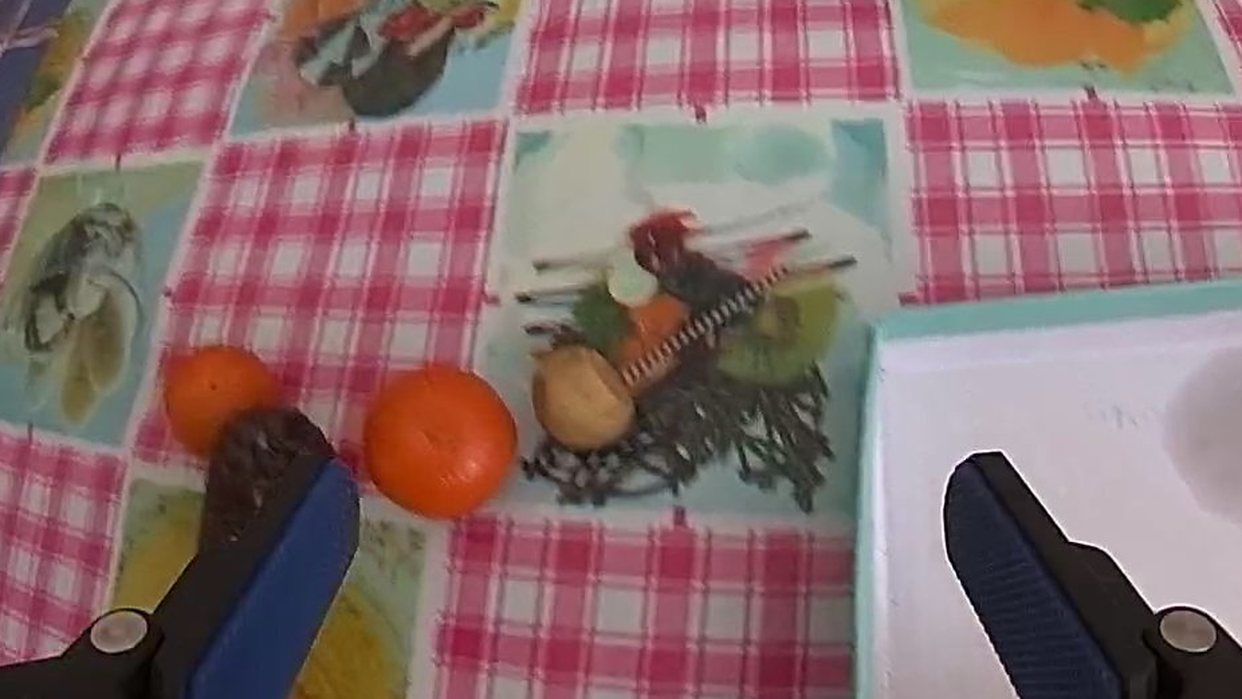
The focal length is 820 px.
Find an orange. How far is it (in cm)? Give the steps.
Pixel: (436, 452)
Endpoints: (369, 406), (506, 475)
Apparent size = √((506 - 369)² + (475 - 406)²) = 153 px
True size ≈ 3.8 cm
Distance from the camera = focal length · true size / apparent size = 820 · 3.8 / 153 = 20.4 cm
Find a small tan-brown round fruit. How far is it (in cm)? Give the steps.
Pixel: (578, 397)
Endpoints: (550, 350), (607, 446)
Apparent size = √((607 - 550)² + (446 - 350)²) = 112 px
True size ≈ 2.8 cm
Distance from the camera = focal length · true size / apparent size = 820 · 2.8 / 112 = 20.5 cm
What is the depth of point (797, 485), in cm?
19.7
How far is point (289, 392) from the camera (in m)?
0.234
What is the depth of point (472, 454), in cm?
19.0
